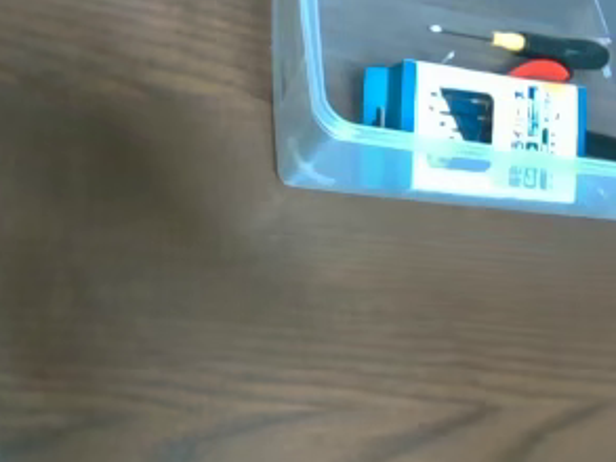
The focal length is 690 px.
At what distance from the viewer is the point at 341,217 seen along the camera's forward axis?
0.421m

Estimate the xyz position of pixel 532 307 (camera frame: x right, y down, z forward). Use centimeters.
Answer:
(14.5, 4.9, 44.7)

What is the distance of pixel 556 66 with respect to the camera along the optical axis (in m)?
0.498

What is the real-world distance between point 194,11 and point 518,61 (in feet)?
0.799

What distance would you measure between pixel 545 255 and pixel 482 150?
0.150 meters

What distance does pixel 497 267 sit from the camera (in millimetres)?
448

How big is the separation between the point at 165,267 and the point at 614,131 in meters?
0.359

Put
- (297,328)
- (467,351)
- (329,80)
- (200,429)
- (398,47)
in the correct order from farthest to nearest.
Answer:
(398,47) > (329,80) > (467,351) > (297,328) > (200,429)

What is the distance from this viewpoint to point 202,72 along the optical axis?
420mm

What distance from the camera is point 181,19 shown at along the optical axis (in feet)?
1.399

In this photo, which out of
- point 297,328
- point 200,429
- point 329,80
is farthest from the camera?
point 329,80

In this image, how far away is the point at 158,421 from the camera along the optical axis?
0.345m

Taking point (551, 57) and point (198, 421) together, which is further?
point (551, 57)

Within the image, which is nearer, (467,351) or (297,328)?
(297,328)

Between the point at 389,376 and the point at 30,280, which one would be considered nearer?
the point at 30,280

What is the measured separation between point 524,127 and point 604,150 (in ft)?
0.310

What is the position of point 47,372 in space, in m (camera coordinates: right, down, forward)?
(-0.129, 0.070, 0.334)

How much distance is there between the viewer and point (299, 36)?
353 mm

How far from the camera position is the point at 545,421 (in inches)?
16.65

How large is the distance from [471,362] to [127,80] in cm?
26.7

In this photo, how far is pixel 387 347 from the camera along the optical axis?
0.403m

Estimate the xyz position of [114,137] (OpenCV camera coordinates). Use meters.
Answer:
(-0.111, -0.054, 0.386)

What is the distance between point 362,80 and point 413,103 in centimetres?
5.7
